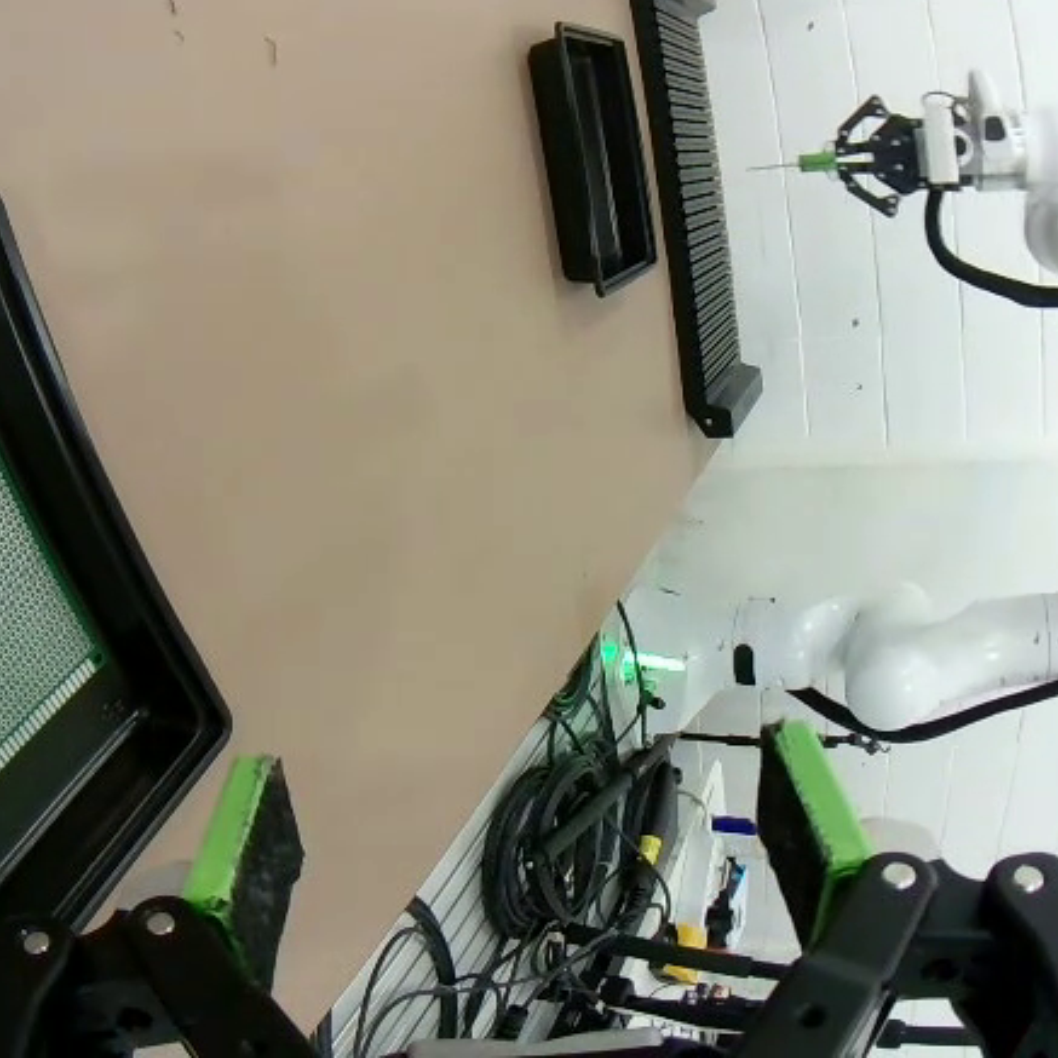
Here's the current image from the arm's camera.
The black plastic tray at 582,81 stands 1 inch high.
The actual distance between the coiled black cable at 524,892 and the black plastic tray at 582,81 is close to 29 inches.
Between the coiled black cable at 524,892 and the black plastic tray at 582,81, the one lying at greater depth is the coiled black cable.
